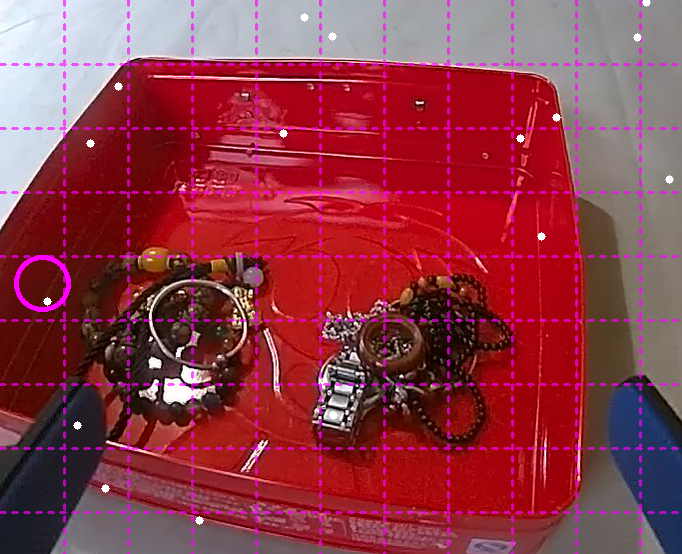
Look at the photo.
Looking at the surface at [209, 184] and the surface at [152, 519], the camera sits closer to the surface at [152, 519].
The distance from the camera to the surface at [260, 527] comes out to 8 in.
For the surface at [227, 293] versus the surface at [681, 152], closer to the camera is the surface at [227, 293].
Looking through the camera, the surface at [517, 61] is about 17 in away.
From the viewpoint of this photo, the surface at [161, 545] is 9 in away.
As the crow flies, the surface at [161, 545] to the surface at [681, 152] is 15 in.
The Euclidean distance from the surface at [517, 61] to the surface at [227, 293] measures 11 in.
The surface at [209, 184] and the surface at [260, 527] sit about 8 in from each other.
